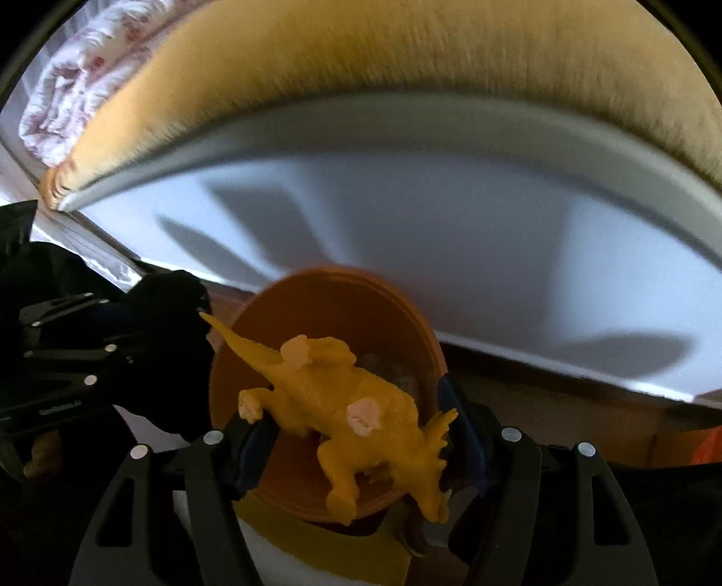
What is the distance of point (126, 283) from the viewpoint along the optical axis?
625 mm

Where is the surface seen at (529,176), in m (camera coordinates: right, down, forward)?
(0.075, -0.062, 0.098)

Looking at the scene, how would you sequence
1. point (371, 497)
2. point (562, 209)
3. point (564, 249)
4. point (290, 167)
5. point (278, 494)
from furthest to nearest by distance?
point (278, 494) → point (371, 497) → point (290, 167) → point (564, 249) → point (562, 209)

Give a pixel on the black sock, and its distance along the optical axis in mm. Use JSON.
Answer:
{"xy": [171, 351], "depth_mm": 136}

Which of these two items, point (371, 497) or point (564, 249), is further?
point (371, 497)

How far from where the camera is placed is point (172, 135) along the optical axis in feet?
0.331

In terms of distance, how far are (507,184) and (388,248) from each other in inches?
4.64

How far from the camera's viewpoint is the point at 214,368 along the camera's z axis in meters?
0.250

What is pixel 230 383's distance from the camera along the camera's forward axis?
10.40 inches

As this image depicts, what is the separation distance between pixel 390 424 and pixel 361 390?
0.014 m

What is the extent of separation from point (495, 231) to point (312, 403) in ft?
0.470

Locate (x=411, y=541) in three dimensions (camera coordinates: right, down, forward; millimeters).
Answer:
(61, 294, 262)

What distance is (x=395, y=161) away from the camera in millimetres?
128

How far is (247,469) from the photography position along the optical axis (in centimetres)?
6.7

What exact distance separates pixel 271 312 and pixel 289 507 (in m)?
0.200

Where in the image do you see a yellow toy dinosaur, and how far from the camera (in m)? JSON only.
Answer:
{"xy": [343, 405], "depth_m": 0.080}

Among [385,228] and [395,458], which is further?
[385,228]

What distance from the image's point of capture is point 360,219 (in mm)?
194

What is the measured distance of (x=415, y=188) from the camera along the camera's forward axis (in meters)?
0.144

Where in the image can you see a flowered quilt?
(76, 85)
